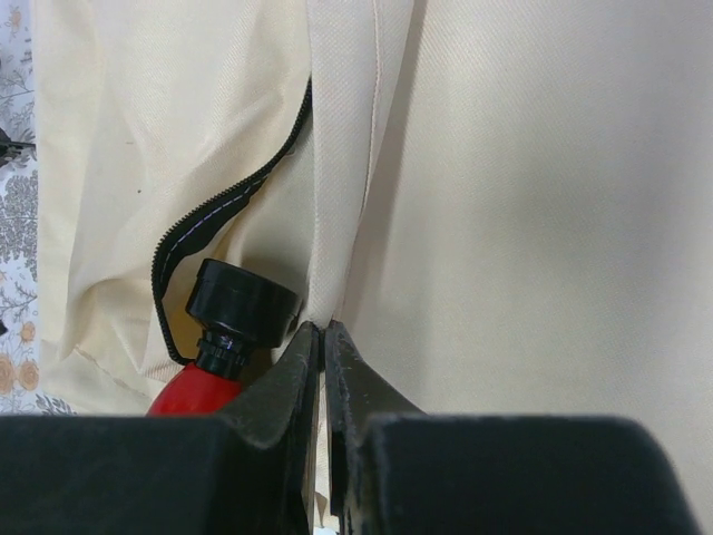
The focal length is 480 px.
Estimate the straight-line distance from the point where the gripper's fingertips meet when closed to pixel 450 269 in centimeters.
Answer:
5.3

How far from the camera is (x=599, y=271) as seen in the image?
0.16 metres

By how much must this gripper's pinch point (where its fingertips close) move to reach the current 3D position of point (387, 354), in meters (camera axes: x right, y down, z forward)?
(0.022, 0.013, 0.036)

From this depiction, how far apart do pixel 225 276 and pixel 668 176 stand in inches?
5.71

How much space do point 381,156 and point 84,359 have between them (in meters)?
0.20

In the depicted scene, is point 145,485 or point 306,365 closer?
point 145,485

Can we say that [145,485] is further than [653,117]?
No

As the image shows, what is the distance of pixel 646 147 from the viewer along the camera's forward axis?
152mm

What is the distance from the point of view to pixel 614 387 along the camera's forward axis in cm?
15.9

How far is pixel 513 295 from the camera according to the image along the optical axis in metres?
0.17

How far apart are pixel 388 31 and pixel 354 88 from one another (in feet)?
0.08

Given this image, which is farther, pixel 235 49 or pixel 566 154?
pixel 235 49

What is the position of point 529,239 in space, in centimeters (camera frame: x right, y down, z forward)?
(5.7, -0.9, 16.4)

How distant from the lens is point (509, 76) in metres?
0.16

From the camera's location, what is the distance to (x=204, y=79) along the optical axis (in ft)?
0.62

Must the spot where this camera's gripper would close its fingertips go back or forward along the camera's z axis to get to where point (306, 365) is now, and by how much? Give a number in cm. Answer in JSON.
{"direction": "back", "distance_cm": 4.4}

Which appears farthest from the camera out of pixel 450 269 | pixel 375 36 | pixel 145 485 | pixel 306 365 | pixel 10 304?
pixel 10 304

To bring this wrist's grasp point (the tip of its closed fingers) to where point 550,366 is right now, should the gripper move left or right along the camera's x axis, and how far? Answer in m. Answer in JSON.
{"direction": "right", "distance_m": 0.076}

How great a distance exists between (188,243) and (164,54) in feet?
0.27

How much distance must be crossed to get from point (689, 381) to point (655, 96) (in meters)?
0.09

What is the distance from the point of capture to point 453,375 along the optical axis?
0.18m

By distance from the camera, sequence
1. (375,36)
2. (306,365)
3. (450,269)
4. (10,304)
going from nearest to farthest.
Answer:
(306,365) → (375,36) → (450,269) → (10,304)

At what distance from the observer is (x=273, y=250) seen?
0.20 meters

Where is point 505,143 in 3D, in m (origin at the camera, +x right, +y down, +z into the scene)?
(0.049, -0.041, 0.163)

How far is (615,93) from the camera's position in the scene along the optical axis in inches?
6.04

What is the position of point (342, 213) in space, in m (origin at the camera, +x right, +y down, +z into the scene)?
(-0.004, -0.016, 0.146)
